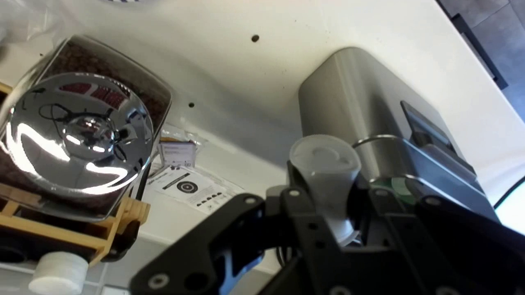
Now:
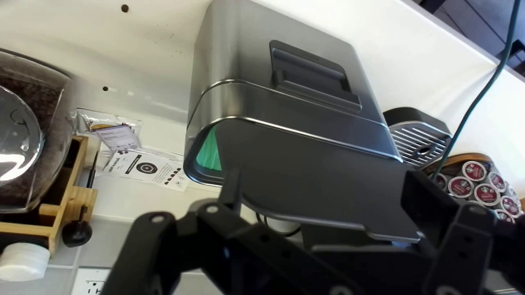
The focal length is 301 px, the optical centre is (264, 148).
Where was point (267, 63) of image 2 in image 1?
[406, 123]
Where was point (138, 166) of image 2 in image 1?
[179, 184]
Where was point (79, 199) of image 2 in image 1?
[133, 212]
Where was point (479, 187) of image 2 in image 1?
hidden
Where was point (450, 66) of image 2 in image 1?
[508, 147]
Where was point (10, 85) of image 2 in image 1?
[134, 89]
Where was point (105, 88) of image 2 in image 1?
[191, 104]
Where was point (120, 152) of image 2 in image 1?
[172, 168]
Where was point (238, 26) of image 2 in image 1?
[374, 80]
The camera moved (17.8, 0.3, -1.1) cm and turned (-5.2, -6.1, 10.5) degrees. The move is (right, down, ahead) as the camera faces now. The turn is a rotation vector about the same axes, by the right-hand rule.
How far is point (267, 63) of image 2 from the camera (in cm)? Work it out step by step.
In image 1: (406, 123)
Lens distortion: small
Corrected for the turn = (406, 123) rotated by (5.2, 6.1, -10.5) degrees = (440, 62)
Disparity in x = 440 - 267 = 173 px
Pixels from centre = 440 - 264 = 176 px
Depth = (focal length × move right - pixels from centre × move ahead) / disparity = (301 × 17.8 - 176 × (-1.1)) / 173 = (5357.8 - (-193.6)) / 173 = 5551.4 / 173 = 32.1 cm
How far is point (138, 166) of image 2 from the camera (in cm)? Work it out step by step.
In image 1: (179, 184)
Lens distortion: small
Corrected for the turn = (179, 184) rotated by (5.2, 6.1, -10.5) degrees = (218, 168)
Disparity in x = 218 - 138 = 80 px
Pixels from centre = 218 - 264 = -46 px
Depth = (focal length × move right - pixels from centre × move ahead) / disparity = (301 × 17.8 - (-46) × (-1.1)) / 80 = (5357.8 - 50.6) / 80 = 5307.2 / 80 = 66.3 cm
